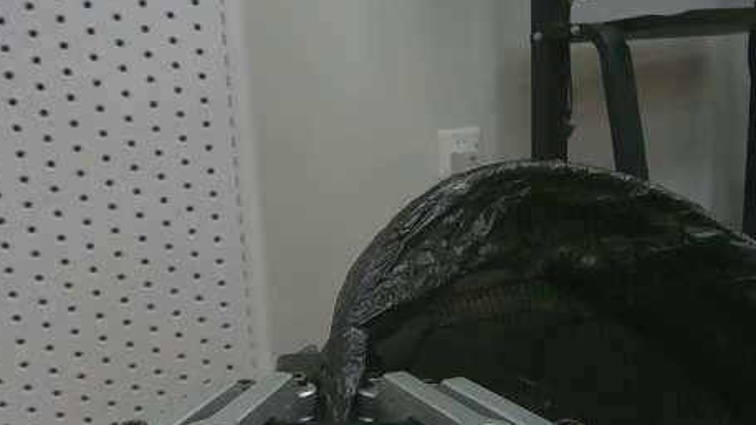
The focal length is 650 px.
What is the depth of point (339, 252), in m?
1.09
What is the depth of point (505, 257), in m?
0.27
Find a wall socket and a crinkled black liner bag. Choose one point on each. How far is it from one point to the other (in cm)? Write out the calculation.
Wall socket: at (460, 144), depth ≈ 111.7 cm
Crinkled black liner bag: at (581, 290), depth ≈ 28.4 cm
Offset in the image plane ≈ 22.4 cm
Depth offset = 111.7 - 28.4 = 83.3 cm
Straight-line distance = √(offset in the image plane² + depth offset²) = √(22.4² + 83.3²) = 86.3 cm
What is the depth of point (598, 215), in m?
0.27
